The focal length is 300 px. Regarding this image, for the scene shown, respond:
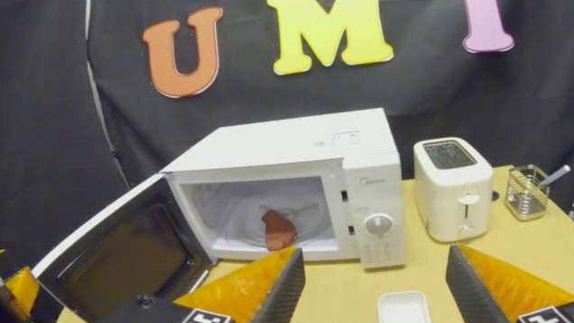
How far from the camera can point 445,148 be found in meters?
0.550

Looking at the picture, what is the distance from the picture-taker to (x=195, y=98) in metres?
0.924

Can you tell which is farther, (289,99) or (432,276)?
(289,99)

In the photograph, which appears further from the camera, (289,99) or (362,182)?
(289,99)

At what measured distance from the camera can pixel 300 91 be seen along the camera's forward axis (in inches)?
33.19

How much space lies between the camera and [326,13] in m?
0.738

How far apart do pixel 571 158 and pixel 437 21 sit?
738 millimetres

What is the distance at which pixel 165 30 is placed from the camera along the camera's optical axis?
0.844 meters

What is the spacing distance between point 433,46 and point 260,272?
812 millimetres

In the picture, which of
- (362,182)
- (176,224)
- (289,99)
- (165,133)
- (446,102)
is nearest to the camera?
(362,182)

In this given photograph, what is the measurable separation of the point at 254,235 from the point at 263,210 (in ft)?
0.275

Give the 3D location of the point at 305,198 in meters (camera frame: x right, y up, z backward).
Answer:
(0.040, -0.096, -0.656)

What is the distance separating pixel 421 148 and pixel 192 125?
747 millimetres

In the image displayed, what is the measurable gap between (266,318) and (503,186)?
2.431ft

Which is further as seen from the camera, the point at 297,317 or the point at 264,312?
the point at 297,317

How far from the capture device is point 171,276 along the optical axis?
47.8 cm

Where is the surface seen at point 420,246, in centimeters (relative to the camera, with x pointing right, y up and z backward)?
(25.2, -19.6, -49.7)

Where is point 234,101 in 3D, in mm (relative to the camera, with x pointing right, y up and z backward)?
(-177, 214, -898)

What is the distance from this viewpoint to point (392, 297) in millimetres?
373

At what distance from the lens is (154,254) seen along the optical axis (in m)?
0.453

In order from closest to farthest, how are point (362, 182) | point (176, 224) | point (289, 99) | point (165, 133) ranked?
1. point (362, 182)
2. point (176, 224)
3. point (289, 99)
4. point (165, 133)

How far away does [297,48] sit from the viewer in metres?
0.800

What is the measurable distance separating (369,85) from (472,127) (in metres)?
0.353
